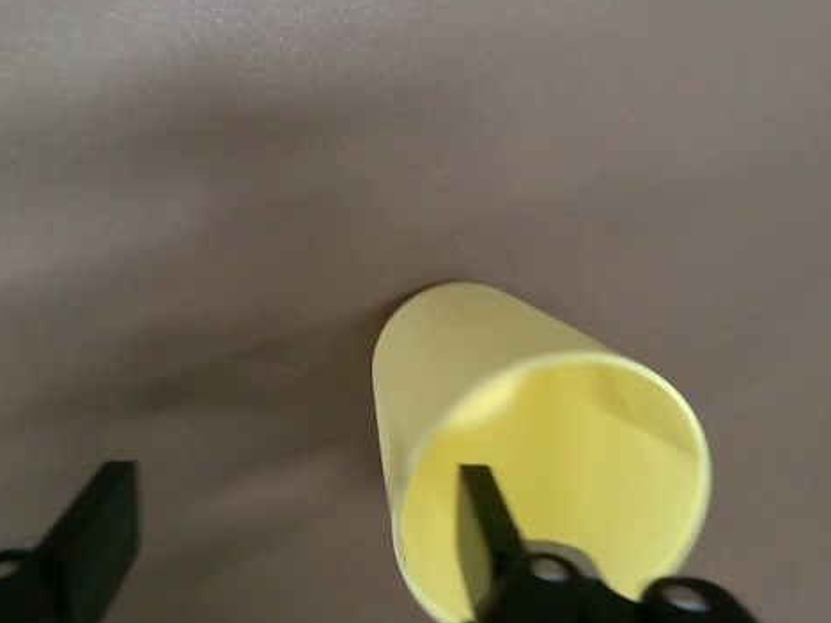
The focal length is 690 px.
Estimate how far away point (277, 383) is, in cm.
23.0
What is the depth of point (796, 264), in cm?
24.9
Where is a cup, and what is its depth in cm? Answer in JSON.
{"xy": [594, 446], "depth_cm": 20.2}
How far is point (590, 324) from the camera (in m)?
0.24
